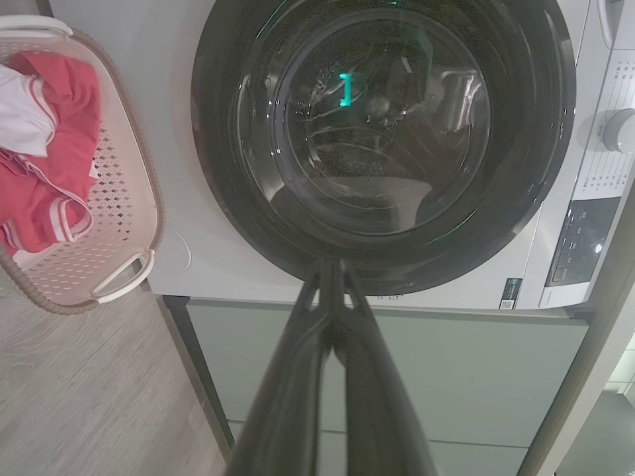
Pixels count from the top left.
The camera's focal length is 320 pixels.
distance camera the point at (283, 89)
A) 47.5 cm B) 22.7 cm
A
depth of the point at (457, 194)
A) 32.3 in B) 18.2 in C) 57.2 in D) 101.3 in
B
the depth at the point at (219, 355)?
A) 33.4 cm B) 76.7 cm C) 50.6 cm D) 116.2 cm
B
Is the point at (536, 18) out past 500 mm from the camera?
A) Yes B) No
B
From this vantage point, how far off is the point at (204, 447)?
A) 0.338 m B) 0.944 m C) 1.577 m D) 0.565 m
B
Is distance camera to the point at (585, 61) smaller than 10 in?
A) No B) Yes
A
